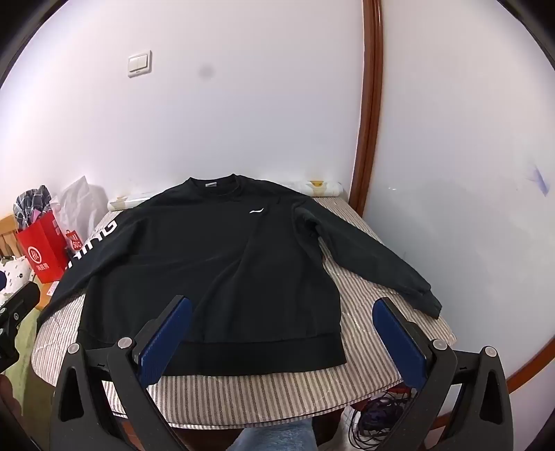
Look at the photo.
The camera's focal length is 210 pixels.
Range to the point at (318, 119)? Roughly is fine.
It's roughly 62 centimeters from the lens.
As seen in the photo, which lies farther from the camera: the point at (148, 340) or the point at (208, 385)?
The farther one is the point at (208, 385).
Is the point at (193, 136) more in the foreground than the point at (287, 50)?
no
Report the depth value at the point at (405, 354). Roughly is fine.
Roughly 7 centimeters.
Estimate the distance from the camera to the point at (438, 225). Roughly is fine.
Roughly 43 centimeters.
Between the point at (405, 354) and the point at (318, 119), how far is it? Roughly is fine.
Around 70 centimeters.
Please determine how far apart the point at (287, 50) and the point at (193, 136) are. Roughly is fine.
Close to 41 centimeters.
